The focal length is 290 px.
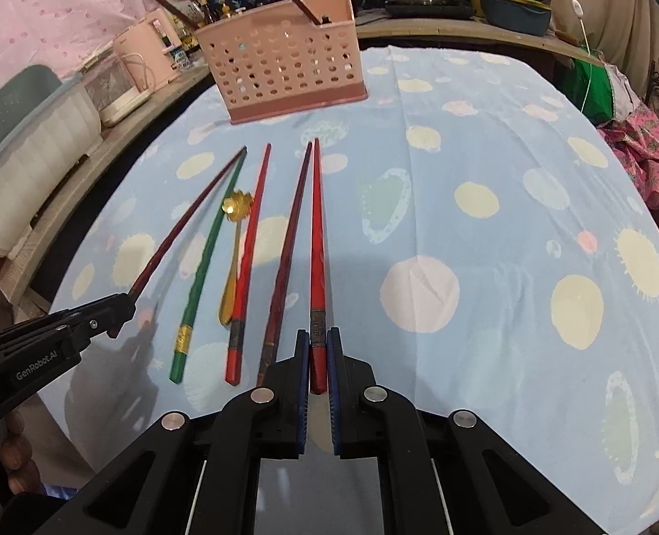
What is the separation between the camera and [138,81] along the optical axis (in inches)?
22.06

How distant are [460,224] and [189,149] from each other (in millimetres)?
339

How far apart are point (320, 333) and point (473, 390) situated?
82 millimetres

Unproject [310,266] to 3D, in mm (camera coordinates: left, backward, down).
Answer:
(12, -183, -1)

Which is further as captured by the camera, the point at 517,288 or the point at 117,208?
the point at 117,208

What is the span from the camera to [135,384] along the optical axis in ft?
0.52

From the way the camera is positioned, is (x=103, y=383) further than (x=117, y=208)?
No

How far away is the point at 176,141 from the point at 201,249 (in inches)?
10.45

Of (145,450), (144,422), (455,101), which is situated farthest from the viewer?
(455,101)

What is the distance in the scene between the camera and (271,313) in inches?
6.59

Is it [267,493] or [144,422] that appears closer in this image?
[267,493]

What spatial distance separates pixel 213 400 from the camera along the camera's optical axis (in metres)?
0.14

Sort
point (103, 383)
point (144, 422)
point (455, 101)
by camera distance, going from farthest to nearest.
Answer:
1. point (455, 101)
2. point (103, 383)
3. point (144, 422)

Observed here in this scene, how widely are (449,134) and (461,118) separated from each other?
4.0cm

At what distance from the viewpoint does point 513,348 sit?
0.413 ft

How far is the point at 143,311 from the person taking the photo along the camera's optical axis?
19.4 centimetres

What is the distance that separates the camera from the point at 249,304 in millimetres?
177

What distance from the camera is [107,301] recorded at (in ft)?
0.46

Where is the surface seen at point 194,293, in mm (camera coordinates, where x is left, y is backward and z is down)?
(95, -188, 19)

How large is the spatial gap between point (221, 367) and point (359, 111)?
0.28 metres

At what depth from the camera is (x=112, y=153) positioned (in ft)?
1.20

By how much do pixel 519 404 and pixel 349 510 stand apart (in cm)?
9.6

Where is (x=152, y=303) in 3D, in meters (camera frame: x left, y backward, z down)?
(0.140, -0.197, 0.028)
